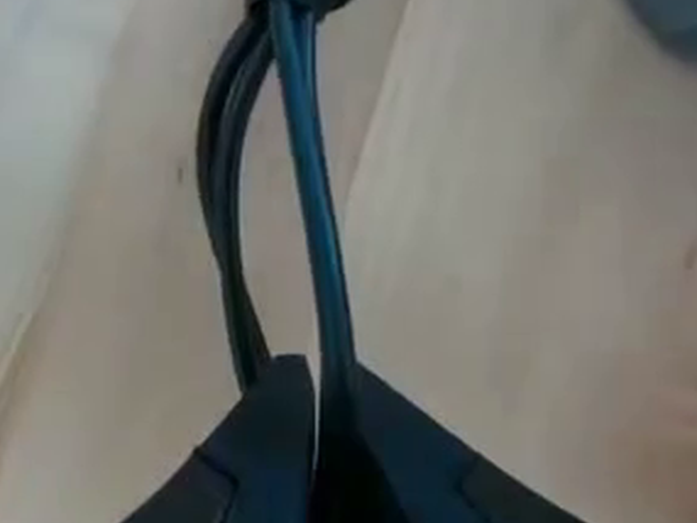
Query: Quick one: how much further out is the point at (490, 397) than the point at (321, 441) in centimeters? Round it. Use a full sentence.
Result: From the camera, the point at (490, 397) is more distant than the point at (321, 441) by 7 centimeters.
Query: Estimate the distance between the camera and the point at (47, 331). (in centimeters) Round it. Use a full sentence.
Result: The range from the camera to the point at (47, 331) is 13 centimeters.
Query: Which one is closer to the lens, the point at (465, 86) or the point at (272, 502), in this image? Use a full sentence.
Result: Out of the point at (465, 86) and the point at (272, 502), closest to the camera is the point at (272, 502).
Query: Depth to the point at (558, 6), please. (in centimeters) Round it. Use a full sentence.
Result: The estimated depth of the point at (558, 6) from the camera is 16 centimeters.
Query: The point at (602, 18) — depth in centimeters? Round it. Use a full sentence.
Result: The distance between the lens and the point at (602, 18) is 16 centimeters.
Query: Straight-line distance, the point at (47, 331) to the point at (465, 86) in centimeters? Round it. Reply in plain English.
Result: Straight-line distance, the point at (47, 331) to the point at (465, 86): 9 centimeters.
